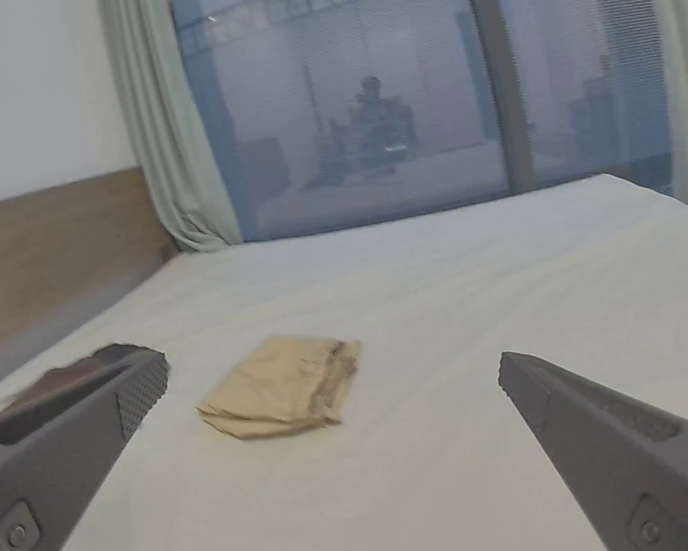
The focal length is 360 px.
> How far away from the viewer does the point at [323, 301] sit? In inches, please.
About 37.1in.
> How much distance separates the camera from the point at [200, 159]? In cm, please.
Depth: 146.2cm.
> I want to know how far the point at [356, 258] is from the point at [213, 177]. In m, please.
Looks like 0.810m.
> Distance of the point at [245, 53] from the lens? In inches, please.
About 54.2in from the camera.
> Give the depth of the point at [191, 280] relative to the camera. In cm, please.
Its depth is about 131.3cm.
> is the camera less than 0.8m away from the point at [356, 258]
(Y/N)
N
